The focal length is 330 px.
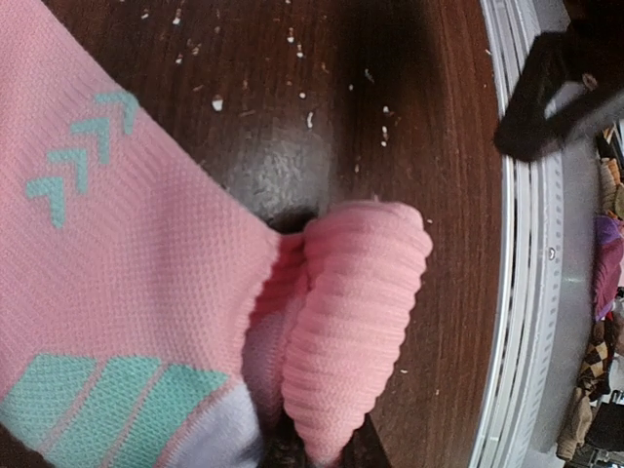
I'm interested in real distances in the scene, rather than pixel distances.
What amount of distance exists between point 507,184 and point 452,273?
8.0 centimetres

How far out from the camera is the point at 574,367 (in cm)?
33.0

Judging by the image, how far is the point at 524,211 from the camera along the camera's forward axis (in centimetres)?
19.2

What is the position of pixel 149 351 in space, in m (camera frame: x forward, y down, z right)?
(0.066, 0.025, -0.039)

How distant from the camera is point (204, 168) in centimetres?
8.2

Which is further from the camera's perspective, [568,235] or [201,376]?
[568,235]

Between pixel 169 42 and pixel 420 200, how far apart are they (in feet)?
0.353

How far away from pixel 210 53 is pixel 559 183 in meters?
0.292

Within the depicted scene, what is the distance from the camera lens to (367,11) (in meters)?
0.112

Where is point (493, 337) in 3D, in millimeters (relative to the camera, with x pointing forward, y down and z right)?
(176, 57, 106)

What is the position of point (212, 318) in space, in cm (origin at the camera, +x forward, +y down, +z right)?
(6.8, 1.6, -2.4)

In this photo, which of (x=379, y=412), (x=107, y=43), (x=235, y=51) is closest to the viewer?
(x=107, y=43)

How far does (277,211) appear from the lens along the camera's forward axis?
94 millimetres

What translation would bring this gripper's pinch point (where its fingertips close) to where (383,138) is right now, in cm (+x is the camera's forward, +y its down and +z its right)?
(2.4, -9.2, 2.3)

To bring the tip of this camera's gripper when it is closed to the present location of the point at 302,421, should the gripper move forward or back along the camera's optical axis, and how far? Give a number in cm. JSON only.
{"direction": "back", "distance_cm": 2.4}

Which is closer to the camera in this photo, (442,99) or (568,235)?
(442,99)

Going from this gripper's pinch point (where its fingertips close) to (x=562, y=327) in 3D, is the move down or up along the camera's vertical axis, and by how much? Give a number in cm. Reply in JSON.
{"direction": "down", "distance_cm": 3.1}

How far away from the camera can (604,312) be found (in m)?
0.373

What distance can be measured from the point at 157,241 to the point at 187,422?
0.045 metres

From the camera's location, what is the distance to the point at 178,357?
0.221ft

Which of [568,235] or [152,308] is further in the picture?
[568,235]

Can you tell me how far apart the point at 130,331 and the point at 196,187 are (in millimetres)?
36

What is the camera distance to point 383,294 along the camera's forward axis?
0.075 m

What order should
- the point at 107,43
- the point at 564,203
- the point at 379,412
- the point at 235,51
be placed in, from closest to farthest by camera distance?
the point at 107,43, the point at 235,51, the point at 379,412, the point at 564,203

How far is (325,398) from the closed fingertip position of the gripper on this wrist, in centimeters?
3.1

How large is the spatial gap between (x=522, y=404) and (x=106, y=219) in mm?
294

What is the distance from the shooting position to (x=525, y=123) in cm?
8.4
